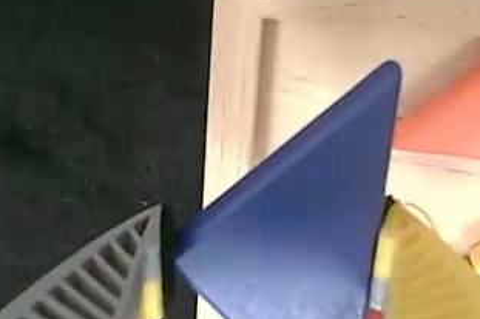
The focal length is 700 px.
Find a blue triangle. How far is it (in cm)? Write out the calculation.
Pixel: (275, 253)
Edges: (194, 219), (374, 248)
Apparent size = sqrt((374 - 194)**2 + (248 - 219)**2) = 182 px
True size ~ 3.1 cm
Distance = focal length * true size / apparent size = 700 * 3.1 / 182 = 11.9 cm
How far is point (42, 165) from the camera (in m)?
0.175
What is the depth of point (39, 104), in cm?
16.9
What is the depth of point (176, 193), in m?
0.170
